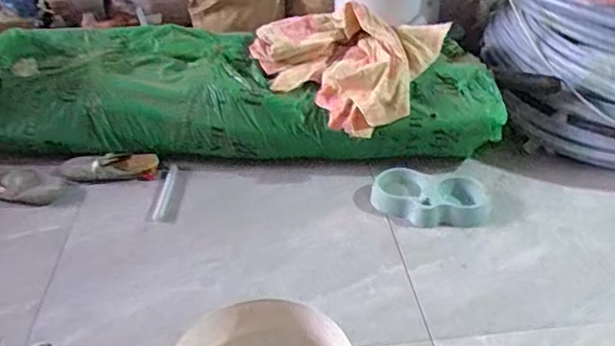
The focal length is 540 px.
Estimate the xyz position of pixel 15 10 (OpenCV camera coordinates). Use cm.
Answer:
(-104.4, -57.9, 191.6)

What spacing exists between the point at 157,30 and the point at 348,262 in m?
0.857

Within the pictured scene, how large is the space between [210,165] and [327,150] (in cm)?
33.6

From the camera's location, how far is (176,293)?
1168 mm

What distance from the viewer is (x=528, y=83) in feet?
5.065

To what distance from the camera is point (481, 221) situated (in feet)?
4.494

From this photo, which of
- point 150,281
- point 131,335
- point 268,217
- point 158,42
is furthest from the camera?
point 158,42

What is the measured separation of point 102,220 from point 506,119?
3.652 feet

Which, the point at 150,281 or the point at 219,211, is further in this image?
the point at 219,211

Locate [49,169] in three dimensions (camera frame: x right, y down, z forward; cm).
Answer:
(-68.8, -0.9, 144.3)

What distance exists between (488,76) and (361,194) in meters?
0.499

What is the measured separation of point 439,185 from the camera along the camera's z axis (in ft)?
4.718

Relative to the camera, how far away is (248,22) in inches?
86.44

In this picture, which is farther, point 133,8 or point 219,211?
point 133,8

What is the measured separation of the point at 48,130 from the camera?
148.1 centimetres

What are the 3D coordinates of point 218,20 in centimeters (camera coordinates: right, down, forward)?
(-36.0, -61.5, 216.4)

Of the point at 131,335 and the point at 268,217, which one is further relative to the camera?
the point at 268,217

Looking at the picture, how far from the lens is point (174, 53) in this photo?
1521mm

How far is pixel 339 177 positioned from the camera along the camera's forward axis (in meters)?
1.539

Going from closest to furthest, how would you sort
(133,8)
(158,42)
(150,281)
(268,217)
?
1. (150,281)
2. (268,217)
3. (158,42)
4. (133,8)

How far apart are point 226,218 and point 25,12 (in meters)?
1.196

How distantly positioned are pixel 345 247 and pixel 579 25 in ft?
3.190

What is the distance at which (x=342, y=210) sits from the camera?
1.401 m
